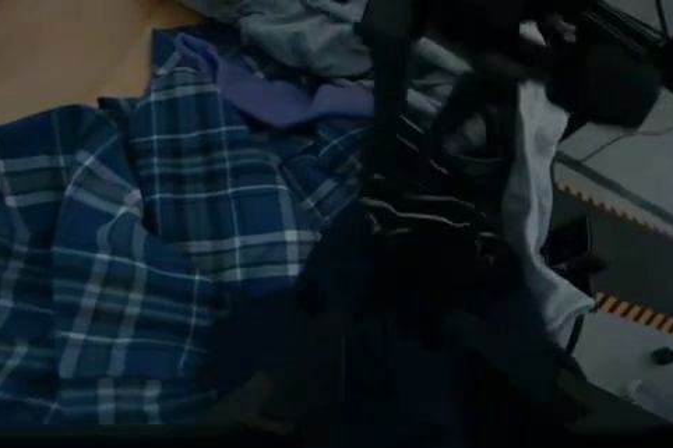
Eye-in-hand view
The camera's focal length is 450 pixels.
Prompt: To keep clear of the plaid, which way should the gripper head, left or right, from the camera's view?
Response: Right.

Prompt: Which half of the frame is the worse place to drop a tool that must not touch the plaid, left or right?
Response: Left.

